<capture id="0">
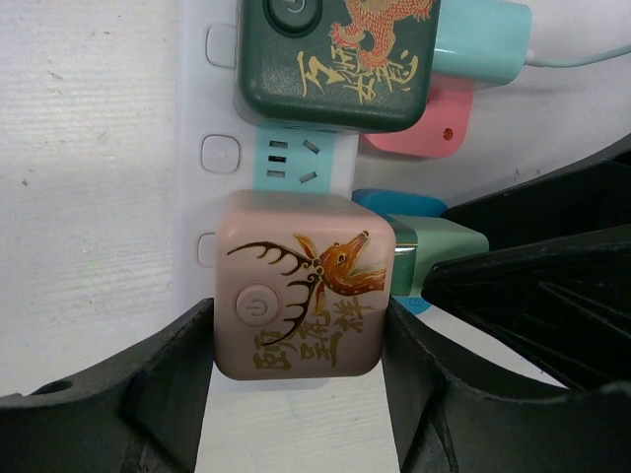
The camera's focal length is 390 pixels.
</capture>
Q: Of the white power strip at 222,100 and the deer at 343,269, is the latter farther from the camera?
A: no
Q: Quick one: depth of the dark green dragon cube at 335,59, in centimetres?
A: 10.3
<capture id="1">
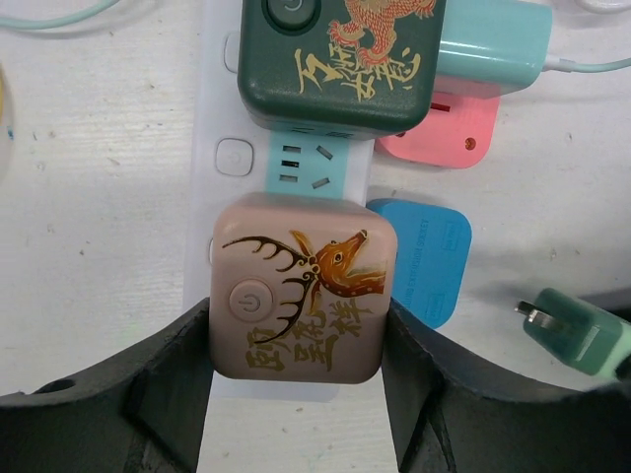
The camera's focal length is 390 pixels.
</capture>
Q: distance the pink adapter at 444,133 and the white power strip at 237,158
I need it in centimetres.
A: 9.5
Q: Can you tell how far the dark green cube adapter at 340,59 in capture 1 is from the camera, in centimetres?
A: 10.3
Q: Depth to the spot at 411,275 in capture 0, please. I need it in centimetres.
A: 14.2
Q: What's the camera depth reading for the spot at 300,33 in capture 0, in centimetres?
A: 10.0
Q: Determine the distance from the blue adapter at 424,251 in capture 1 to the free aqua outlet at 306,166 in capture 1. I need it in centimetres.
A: 6.9
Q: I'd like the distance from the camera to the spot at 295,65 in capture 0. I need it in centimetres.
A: 10.1
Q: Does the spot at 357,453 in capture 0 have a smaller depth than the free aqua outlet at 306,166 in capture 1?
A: no
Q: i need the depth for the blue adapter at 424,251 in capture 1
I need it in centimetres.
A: 18.0
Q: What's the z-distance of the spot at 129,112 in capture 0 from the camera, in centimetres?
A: 17.3
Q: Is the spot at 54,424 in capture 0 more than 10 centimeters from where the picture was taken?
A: no
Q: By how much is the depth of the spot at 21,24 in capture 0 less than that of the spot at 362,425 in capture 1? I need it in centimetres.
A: 6.8
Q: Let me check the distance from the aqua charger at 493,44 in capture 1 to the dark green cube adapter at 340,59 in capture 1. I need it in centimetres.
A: 5.9
